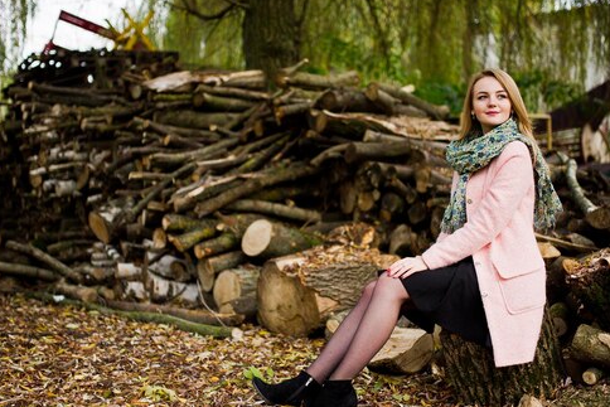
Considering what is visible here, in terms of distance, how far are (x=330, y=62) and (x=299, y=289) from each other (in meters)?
5.00

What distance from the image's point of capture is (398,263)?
9.80ft

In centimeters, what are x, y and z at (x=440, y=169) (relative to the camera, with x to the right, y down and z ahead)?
(97, -24, 486)

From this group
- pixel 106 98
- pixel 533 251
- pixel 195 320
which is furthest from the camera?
pixel 106 98

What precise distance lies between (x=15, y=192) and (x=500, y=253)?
671cm

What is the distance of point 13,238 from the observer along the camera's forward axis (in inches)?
306

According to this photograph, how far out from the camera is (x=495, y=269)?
2.85 metres

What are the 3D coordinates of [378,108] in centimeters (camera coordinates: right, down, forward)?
(65, -84, 600)

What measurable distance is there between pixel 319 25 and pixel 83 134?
347 cm

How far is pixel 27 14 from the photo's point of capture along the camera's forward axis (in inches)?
234

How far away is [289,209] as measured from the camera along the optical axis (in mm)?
5435

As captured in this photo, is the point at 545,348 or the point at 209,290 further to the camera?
the point at 209,290

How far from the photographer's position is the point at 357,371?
9.81 feet

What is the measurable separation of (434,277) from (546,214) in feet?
2.07

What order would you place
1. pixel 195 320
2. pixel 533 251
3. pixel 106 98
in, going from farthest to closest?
pixel 106 98 > pixel 195 320 > pixel 533 251

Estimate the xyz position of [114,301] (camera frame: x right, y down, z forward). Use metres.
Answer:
(-1.50, 0.77, 5.33)

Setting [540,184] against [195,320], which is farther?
[195,320]

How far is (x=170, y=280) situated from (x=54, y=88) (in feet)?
11.1

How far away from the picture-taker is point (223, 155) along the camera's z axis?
235 inches

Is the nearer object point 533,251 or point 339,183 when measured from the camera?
point 533,251

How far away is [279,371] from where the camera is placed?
3763 mm

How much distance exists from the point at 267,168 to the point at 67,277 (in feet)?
6.78

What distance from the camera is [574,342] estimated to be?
10.3 ft
